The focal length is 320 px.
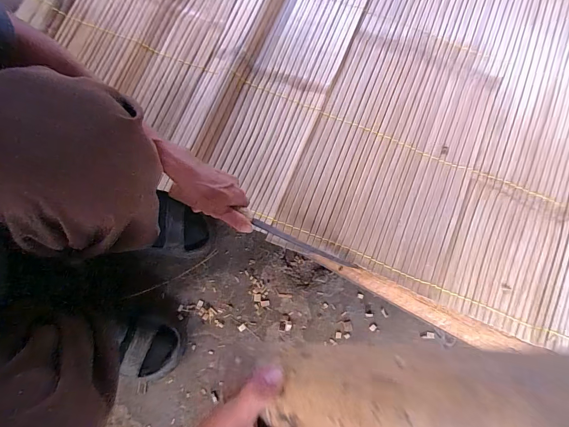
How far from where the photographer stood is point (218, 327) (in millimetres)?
567

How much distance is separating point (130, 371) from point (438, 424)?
1.566 ft

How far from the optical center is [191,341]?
558mm

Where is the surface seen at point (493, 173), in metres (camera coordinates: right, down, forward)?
(0.374, -0.071, 0.598)

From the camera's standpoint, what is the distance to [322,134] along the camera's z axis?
1.991 ft

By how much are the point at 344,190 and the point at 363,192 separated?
36 millimetres

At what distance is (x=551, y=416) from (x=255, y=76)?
596mm

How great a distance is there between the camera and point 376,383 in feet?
0.77

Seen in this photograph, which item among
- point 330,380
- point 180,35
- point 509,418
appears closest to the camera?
point 509,418

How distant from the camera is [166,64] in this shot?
2.075 ft

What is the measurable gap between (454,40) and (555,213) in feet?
1.23

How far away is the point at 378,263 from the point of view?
0.56m

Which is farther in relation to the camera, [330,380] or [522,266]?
[522,266]

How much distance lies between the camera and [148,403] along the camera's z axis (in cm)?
53.3

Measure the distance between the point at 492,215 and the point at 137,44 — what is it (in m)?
0.74

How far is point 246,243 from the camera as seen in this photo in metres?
0.60

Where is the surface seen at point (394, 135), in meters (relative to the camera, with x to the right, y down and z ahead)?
(0.204, -0.145, 0.613)

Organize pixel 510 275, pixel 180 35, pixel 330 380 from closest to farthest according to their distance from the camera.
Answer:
pixel 330 380
pixel 510 275
pixel 180 35

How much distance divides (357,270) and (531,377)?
36.0cm

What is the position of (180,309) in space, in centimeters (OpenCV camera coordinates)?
(-18.6, 17.1, 56.7)

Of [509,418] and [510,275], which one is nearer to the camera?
[509,418]

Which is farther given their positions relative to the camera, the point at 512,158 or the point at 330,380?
the point at 512,158

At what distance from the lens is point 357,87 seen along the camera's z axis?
0.62 metres
